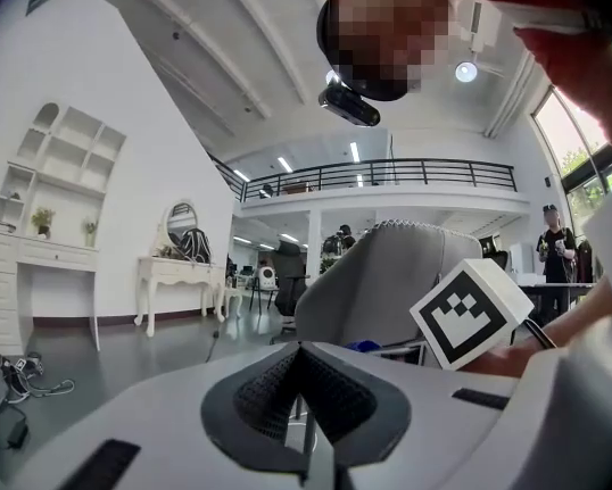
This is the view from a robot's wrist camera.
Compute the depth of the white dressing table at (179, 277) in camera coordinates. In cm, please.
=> 152.2 cm.
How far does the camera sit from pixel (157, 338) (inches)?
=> 45.0 in.
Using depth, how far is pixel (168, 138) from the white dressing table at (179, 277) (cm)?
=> 181.7 cm.
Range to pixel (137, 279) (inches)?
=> 53.6 in.
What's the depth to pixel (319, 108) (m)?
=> 4.782 m.
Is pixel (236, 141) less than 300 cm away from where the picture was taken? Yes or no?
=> No.
